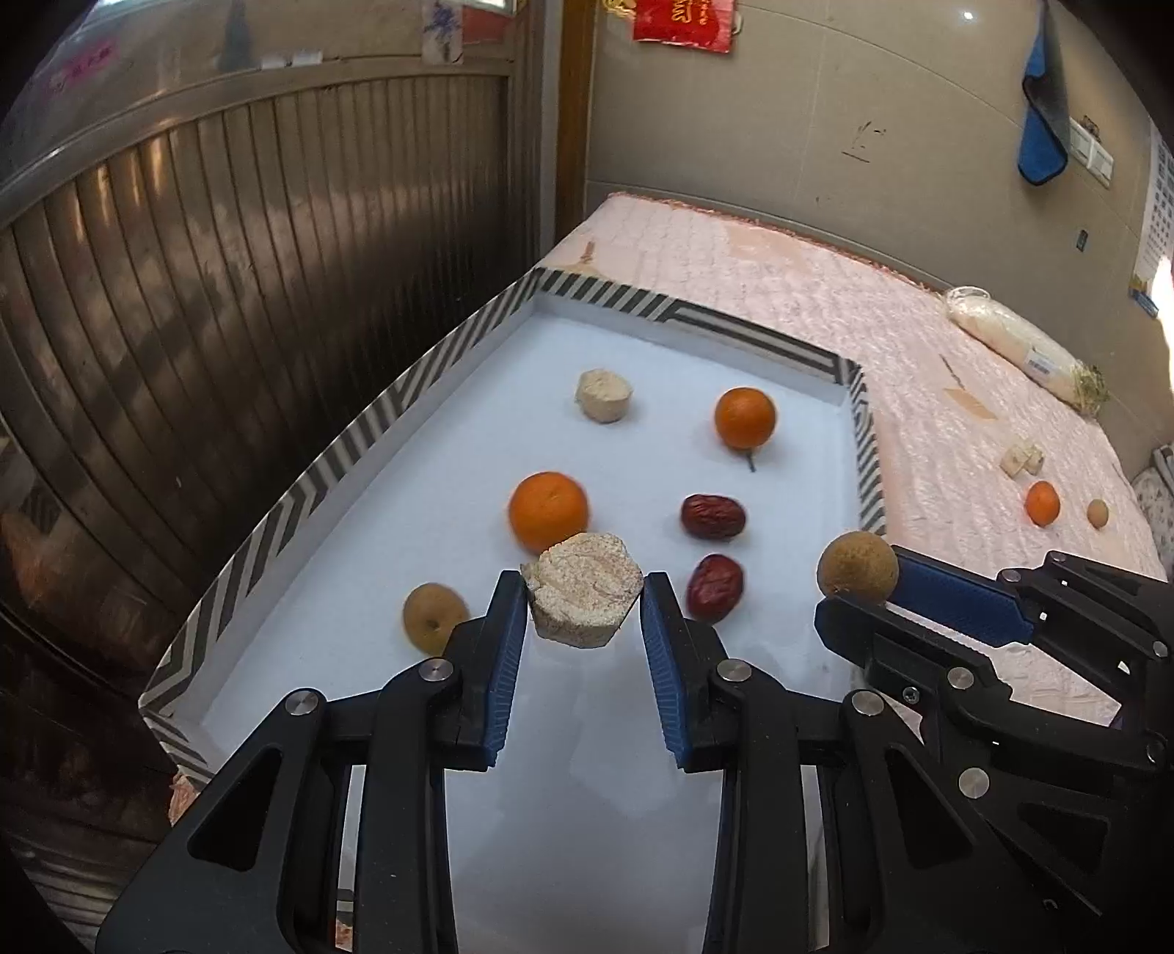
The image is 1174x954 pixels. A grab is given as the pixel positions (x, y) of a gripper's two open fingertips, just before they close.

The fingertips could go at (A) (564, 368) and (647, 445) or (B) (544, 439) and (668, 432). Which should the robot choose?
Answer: A

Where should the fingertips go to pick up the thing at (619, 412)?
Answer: [[555, 397], [648, 409]]

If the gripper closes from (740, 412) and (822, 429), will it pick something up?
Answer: No

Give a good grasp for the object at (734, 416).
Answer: [[691, 425], [783, 440]]

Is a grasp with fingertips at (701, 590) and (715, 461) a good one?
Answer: No

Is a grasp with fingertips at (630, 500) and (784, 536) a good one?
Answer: Yes

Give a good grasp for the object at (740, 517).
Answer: [[643, 518], [768, 531]]

